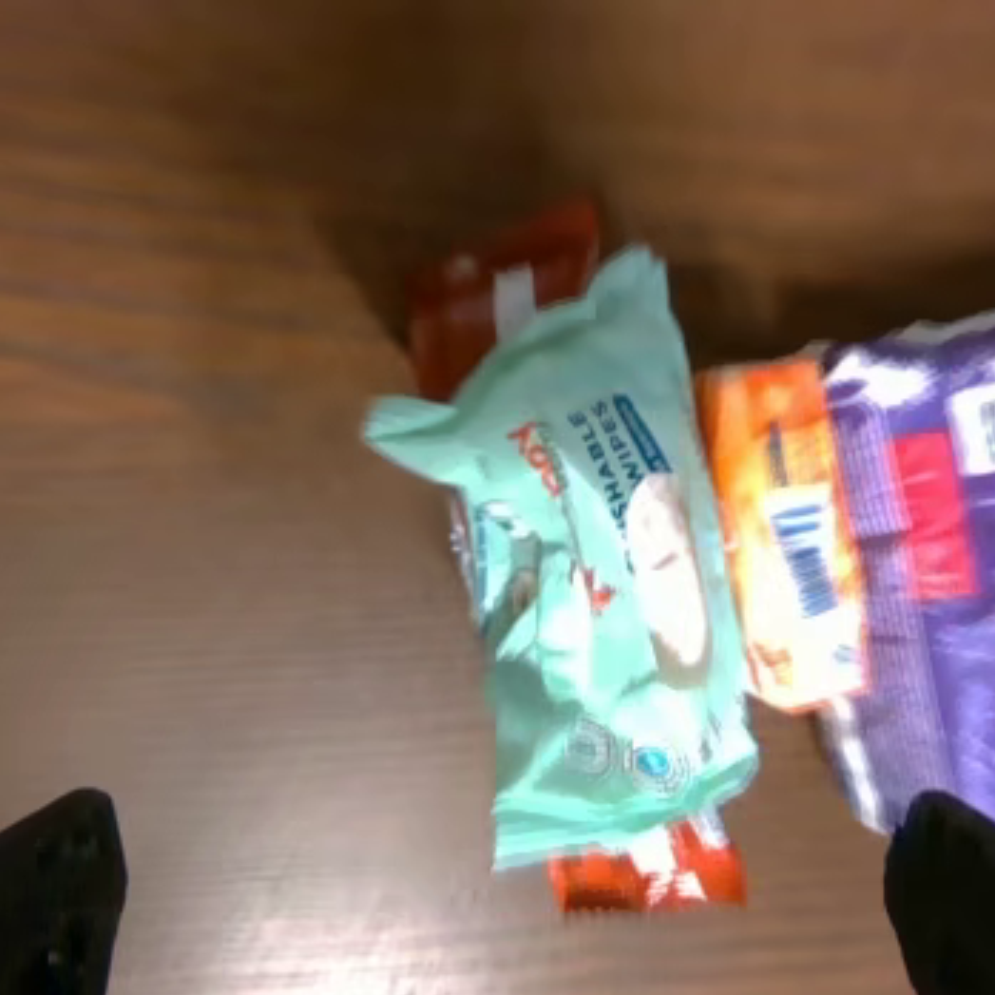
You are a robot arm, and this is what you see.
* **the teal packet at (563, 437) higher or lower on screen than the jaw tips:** Higher.
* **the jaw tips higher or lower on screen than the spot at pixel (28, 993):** Higher.
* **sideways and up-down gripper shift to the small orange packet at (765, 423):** 0.054 metres to the right and 0.006 metres up.
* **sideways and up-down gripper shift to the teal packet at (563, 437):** 0.012 metres to the right and 0.010 metres up.
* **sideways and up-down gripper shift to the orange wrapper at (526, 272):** 0.005 metres to the right and 0.032 metres up.
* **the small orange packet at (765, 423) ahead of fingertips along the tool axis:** 0.108 metres.
